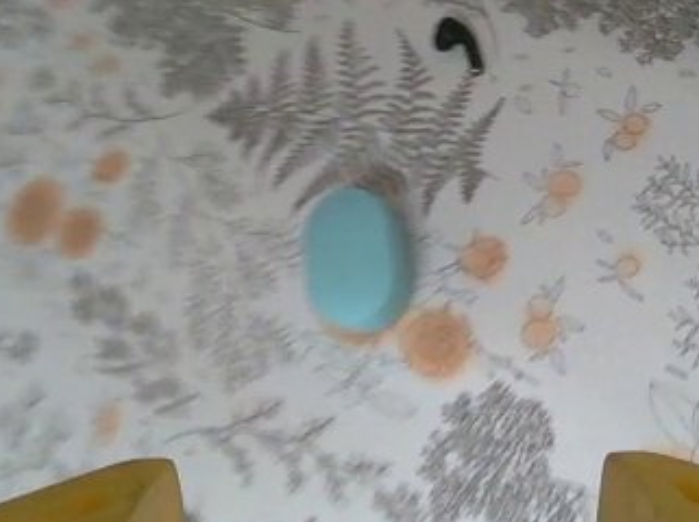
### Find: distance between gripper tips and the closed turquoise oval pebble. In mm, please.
252 mm

